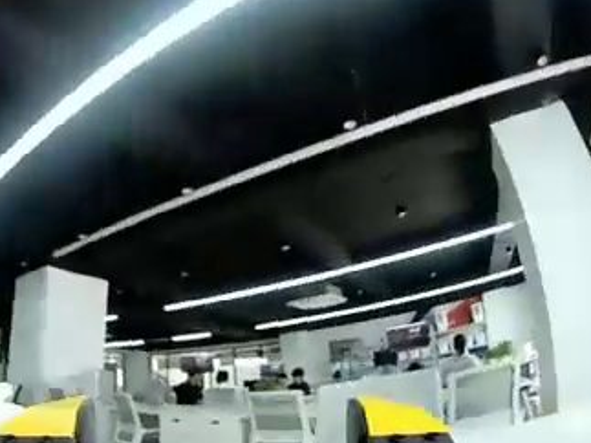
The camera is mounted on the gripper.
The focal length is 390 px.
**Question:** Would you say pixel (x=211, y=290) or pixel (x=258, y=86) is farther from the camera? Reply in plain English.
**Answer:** Probably pixel (x=211, y=290).

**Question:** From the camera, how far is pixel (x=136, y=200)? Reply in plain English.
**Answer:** It's about 11.5 ft away.

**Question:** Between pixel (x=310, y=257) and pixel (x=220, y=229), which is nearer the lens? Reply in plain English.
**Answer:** The nearer one is pixel (x=220, y=229).

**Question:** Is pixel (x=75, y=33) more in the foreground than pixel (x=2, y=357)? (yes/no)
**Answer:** yes

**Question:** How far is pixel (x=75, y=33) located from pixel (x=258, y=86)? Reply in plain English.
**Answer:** I get 4.1 ft.

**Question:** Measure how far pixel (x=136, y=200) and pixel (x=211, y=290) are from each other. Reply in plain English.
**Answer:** Looks like 7.2 ft.

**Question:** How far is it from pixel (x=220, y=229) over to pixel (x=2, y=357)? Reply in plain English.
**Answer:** That's roughly 12.7 ft.

